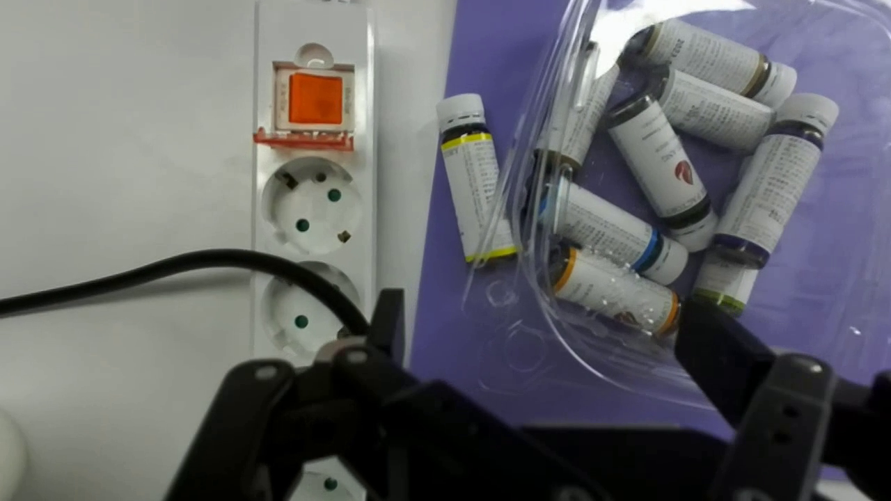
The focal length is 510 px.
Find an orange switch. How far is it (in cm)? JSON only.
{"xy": [317, 91], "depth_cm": 21.1}
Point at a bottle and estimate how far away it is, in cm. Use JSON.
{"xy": [468, 147], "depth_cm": 22.7}
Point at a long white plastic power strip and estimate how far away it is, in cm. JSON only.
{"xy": [317, 181], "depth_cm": 22.6}
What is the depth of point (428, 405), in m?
0.092
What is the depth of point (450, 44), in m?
0.252
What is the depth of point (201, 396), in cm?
24.0
